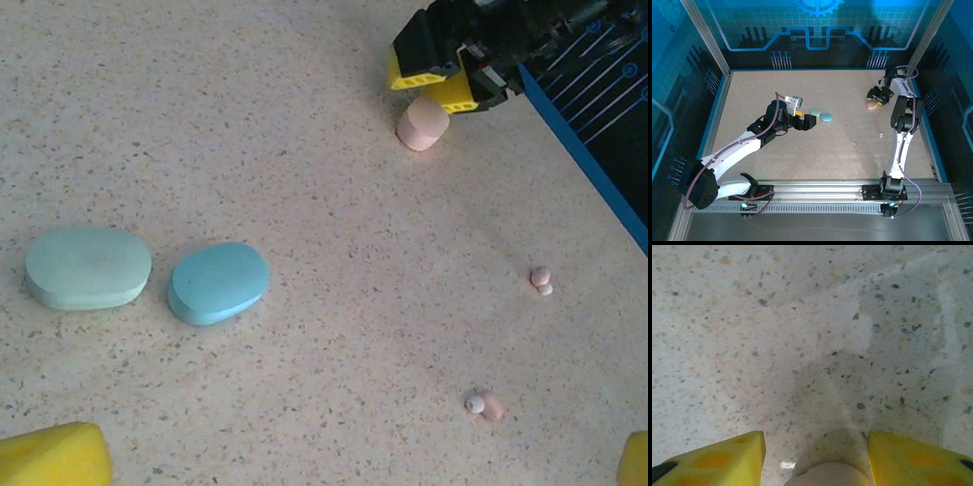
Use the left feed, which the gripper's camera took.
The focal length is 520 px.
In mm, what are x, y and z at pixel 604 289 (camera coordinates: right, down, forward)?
(290, 48, 512)

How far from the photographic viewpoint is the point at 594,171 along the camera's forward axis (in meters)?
0.645

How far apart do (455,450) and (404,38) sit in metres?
0.339

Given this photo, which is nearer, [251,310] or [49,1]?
[251,310]

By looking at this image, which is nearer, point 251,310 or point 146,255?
point 146,255

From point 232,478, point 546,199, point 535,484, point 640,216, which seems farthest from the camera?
point 640,216

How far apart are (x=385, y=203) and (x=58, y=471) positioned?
369mm

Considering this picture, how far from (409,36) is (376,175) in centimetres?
12.4

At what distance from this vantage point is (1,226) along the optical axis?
0.288 m

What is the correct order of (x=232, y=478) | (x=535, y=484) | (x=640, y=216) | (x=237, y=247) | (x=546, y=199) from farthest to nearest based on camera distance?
(x=640, y=216) > (x=546, y=199) > (x=535, y=484) > (x=237, y=247) > (x=232, y=478)

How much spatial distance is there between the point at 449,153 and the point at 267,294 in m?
0.266

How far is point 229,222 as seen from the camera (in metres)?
0.353

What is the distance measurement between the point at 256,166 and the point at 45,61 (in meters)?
0.152

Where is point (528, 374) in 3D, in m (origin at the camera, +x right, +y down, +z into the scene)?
(0.165, 0.106, 0.402)

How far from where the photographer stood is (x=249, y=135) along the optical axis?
0.402 metres

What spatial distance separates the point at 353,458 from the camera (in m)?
0.303

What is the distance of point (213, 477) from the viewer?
0.873 feet

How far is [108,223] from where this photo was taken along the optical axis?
314 mm

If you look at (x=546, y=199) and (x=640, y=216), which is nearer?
(x=546, y=199)

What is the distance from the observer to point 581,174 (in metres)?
0.611

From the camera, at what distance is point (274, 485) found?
27.7cm

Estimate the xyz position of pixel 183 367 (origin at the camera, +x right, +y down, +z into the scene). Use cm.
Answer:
(-7.8, 7.0, 28.9)

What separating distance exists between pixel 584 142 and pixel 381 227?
416 millimetres
